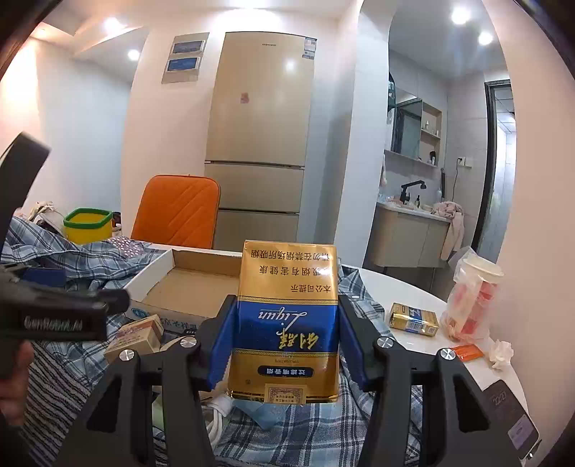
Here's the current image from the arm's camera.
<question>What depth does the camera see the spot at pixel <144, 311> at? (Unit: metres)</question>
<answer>I'd estimate 0.237 m.</answer>
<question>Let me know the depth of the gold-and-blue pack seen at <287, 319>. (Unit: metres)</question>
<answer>0.102 m, roughly.</answer>
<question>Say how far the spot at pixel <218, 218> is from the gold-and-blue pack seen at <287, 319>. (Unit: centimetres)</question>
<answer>Approximately 110.7 cm.</answer>
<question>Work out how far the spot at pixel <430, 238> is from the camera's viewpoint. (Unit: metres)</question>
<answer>Roughly 1.394 m from the viewpoint.</answer>
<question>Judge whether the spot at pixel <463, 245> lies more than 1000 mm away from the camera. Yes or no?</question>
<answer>yes</answer>
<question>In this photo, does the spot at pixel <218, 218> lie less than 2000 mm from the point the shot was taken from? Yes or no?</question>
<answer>yes</answer>
